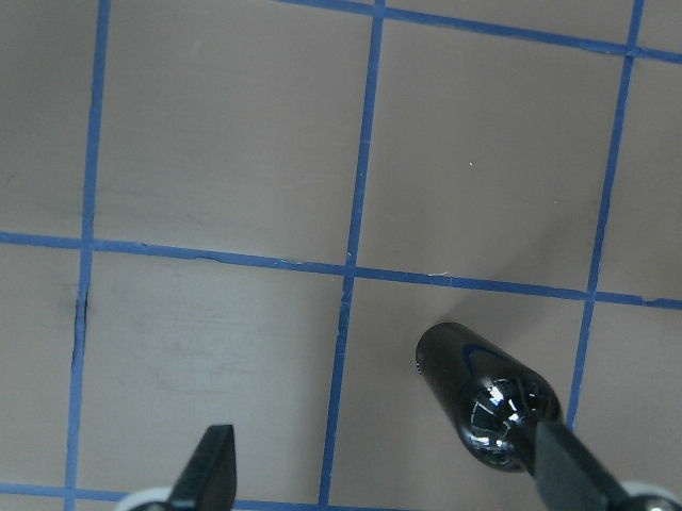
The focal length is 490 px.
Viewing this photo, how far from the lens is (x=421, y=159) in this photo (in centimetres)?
46.3

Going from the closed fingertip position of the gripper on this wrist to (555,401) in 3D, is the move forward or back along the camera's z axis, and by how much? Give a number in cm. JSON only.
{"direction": "forward", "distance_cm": 16.6}

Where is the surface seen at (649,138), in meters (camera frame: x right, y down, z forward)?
(0.296, -0.113, 0.478)

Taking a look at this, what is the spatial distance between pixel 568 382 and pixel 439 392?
0.604ft

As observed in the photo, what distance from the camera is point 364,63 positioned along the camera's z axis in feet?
1.481

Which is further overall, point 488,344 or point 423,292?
point 423,292

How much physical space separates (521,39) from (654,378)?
14.30 inches

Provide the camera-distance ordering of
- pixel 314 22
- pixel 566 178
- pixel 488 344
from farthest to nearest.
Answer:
1. pixel 566 178
2. pixel 314 22
3. pixel 488 344

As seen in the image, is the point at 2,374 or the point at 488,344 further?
the point at 2,374

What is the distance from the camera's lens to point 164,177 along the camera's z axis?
44.7 centimetres

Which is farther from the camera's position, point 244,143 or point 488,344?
point 244,143

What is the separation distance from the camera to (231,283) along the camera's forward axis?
0.460 m

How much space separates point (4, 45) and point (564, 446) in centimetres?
51.8

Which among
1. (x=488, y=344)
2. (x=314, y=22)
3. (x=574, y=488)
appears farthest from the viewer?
(x=314, y=22)

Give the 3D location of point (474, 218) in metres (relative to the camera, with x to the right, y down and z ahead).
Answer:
(0.124, -0.034, 0.472)

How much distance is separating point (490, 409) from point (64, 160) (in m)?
0.409

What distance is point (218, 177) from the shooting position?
1.477ft

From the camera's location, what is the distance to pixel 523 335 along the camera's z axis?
1.595 feet

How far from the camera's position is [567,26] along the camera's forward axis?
462 millimetres

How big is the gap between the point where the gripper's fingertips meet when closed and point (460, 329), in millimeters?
307

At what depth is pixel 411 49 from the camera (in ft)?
1.488

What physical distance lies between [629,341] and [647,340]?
0.019 m

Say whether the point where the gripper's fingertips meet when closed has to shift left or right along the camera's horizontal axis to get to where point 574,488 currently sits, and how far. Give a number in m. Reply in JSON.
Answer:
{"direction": "right", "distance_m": 0.045}

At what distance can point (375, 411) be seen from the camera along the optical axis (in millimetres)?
481

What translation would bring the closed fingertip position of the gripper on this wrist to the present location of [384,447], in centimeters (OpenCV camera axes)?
(2.6, 13.2, 32.5)

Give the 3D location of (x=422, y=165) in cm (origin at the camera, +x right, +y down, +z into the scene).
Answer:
(7.2, -8.4, 46.4)

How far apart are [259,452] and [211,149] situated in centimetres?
29.1
